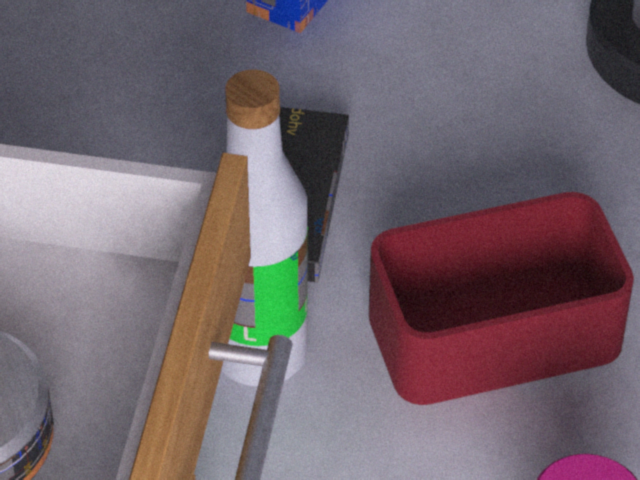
Input: Which object lies further away from the lens, the bottle seen at (x=270, y=227) or the spot at pixel (x=496, y=201)?
Output: The spot at pixel (x=496, y=201), I'd say.
Input: Say the depth of the bin seen at (x=494, y=284). Answer in cm.
Output: Roughly 141 centimetres from the viewpoint.
Input: Quick one: depth of the spot at pixel (x=223, y=406), in cm?
Output: 135 centimetres.
Input: Say the depth of the spot at pixel (x=586, y=97). Answer in cm.
Output: Roughly 153 centimetres.
Input: Work out how far the bin seen at (x=494, y=284) is from the bottle seen at (x=270, y=227). Answer in cm.
Output: That's roughly 21 centimetres.
Input: What's the range from the camera to the spot at pixel (x=401, y=280), in cm?
Output: Roughly 139 centimetres.
